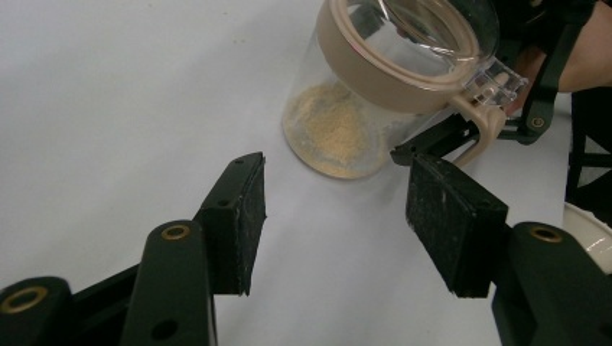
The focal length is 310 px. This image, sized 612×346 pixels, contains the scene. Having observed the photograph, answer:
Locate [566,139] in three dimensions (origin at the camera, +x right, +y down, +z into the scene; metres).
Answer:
(0.253, -0.033, 0.301)

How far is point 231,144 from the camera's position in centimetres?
19.4

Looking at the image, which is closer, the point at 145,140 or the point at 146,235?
the point at 146,235

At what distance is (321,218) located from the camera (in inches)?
7.48

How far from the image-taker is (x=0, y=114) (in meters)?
0.16

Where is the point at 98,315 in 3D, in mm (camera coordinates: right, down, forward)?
(-42, 29, 63)

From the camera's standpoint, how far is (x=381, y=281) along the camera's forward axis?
184 mm

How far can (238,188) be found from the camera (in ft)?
0.28

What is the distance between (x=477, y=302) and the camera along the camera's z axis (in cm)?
19.7

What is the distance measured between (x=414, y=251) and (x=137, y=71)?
0.21 metres

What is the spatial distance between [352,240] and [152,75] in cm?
16.4

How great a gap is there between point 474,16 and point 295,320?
0.18 m

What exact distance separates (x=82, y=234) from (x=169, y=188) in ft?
0.15

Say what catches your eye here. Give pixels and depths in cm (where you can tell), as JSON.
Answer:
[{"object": "clear hinged lid", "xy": [440, 28]}, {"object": "tan handle", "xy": [490, 126], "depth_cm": 14.2}]

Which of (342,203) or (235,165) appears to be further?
(342,203)

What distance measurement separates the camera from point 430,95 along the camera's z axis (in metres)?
0.14

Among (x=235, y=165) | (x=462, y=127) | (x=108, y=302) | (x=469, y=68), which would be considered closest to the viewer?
(x=108, y=302)

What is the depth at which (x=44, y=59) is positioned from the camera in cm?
18.3
